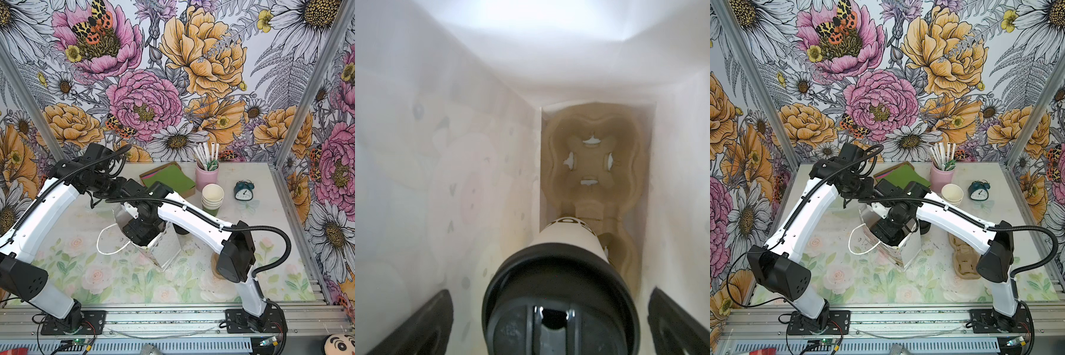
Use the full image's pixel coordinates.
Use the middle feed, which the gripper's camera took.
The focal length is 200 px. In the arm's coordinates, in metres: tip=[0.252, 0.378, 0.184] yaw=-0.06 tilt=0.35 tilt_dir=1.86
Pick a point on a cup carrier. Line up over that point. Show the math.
Cup carrier: at (595, 159)
Going straight down, the gripper lands at: (548, 301)
Error right in the image ≈ 0.033 m
Error up in the image ≈ 0.061 m
Image right, in the arm's axes = (cos(yaw), sin(yaw)) = (cos(-0.06), sin(-0.06)) = (0.998, -0.060)
Image up, in the arm's axes = (-sin(yaw), cos(yaw)) = (0.060, 0.998)
Move = error right · image right + error up · image up = 0.033 · (0.998, -0.060) + 0.061 · (0.060, 0.998) = (0.037, 0.059) m
New position = tip + move = (0.252, 0.378) + (0.037, 0.059) = (0.289, 0.437) m
Length of the move = √(0.037² + 0.059²) = 0.070 m
Lined up to begin with (within 0.02 m)? 0.070 ≥ 0.02, so no
